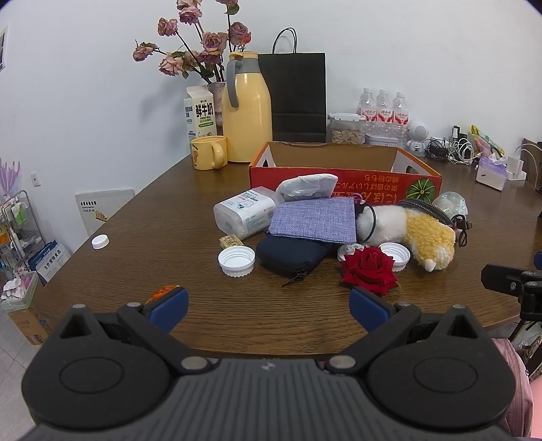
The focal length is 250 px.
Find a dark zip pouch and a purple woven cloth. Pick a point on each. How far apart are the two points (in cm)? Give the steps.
Dark zip pouch: pixel (292, 257), depth ≈ 26.3 cm
Purple woven cloth: pixel (326, 219), depth ≈ 29.5 cm
Gap in the image plane ≈ 6.0 cm
Depth gap = 29.5 − 26.3 = 3.2 cm
Distance = √(gap in the image plane² + depth gap²) = √(6.0² + 3.2²) = 6.8 cm
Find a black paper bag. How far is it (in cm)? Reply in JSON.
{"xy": [294, 77], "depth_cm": 68.9}
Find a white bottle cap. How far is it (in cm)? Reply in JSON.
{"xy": [100, 241], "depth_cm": 33.8}
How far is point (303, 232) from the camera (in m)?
0.279
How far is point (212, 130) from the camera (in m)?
0.748
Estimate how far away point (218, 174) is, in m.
0.608
